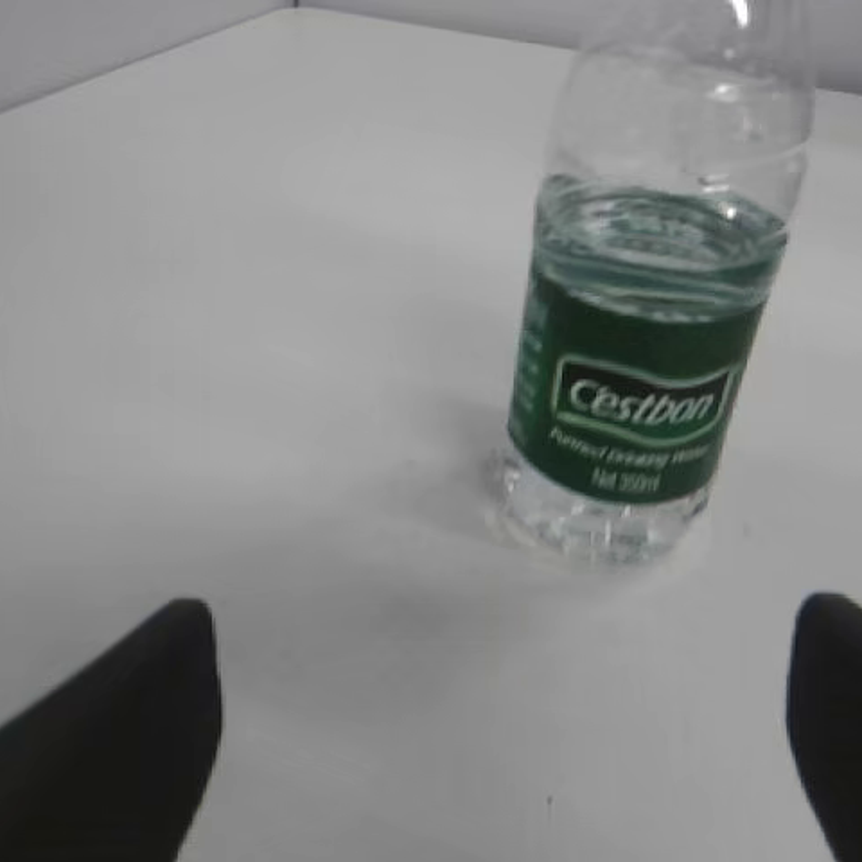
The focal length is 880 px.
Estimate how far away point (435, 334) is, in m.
0.335
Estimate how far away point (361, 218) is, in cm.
41.7
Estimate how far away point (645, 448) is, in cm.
21.4
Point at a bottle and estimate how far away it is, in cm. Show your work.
Location: (631, 345)
Opposite edges: (533, 247), (767, 296)
Apparent size = √((767 - 533)² + (296 - 247)²) = 239 px
Real size ≈ 5.5 cm
Depth = focal length × real size / apparent size = 880 × 5.5 / 239 = 20.3 cm
